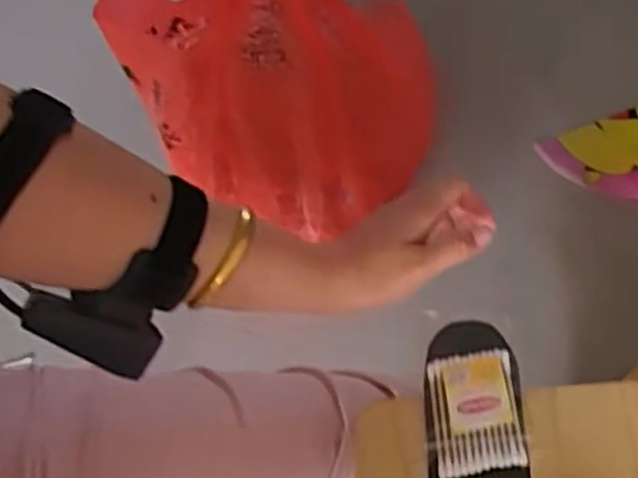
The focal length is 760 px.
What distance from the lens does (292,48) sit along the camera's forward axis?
0.970 metres

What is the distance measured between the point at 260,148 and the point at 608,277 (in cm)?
51.6

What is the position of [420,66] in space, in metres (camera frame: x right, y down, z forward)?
(0.126, -0.217, 0.938)

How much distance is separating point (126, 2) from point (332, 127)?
11.12 inches

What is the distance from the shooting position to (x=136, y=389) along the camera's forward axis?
540 millimetres

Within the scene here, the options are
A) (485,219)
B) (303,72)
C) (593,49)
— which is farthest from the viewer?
(593,49)

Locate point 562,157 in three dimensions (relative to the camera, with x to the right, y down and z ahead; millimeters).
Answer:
(380, -127, 1149)

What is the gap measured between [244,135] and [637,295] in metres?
0.582

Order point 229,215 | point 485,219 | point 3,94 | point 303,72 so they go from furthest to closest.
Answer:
1. point 303,72
2. point 485,219
3. point 229,215
4. point 3,94

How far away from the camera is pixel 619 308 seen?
102.8cm

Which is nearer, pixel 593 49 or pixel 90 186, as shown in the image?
pixel 90 186

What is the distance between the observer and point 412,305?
105.3cm

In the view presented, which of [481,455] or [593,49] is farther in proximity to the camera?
[593,49]

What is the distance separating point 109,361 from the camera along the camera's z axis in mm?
462

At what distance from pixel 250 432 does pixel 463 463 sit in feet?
0.451

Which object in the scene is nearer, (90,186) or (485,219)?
(90,186)

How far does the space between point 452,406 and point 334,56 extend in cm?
57.8

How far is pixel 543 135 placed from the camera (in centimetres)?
116.1

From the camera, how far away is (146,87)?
1001 mm

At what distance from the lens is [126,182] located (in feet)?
1.358

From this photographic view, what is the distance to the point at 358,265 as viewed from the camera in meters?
0.479

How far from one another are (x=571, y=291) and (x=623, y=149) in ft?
0.884

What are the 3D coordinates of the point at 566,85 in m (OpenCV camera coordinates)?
(0.625, -0.390, 1.843)
